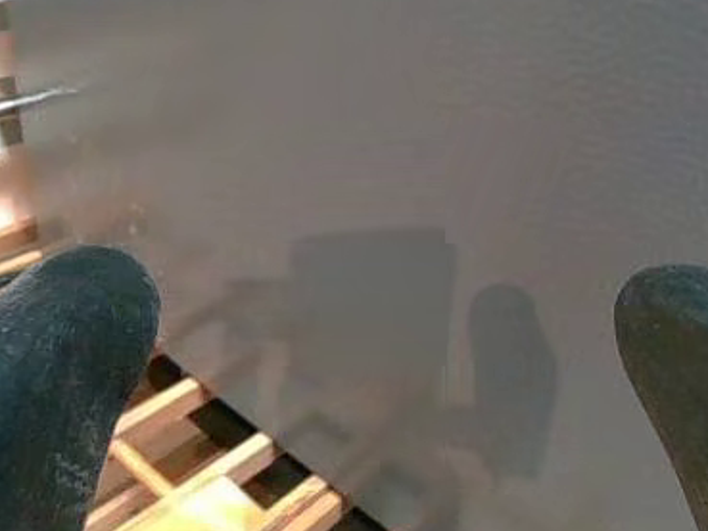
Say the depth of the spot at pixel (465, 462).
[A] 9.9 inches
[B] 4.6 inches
[A] 9.9 inches
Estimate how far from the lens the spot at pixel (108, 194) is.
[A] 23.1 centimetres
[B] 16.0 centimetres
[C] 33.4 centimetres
[C] 33.4 centimetres
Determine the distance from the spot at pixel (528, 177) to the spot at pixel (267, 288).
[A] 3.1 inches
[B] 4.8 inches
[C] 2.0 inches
[B] 4.8 inches
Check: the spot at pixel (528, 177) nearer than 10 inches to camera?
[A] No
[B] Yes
[B] Yes
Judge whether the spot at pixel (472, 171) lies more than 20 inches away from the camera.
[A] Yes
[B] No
[B] No
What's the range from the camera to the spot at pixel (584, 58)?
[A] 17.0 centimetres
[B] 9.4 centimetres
[A] 17.0 centimetres
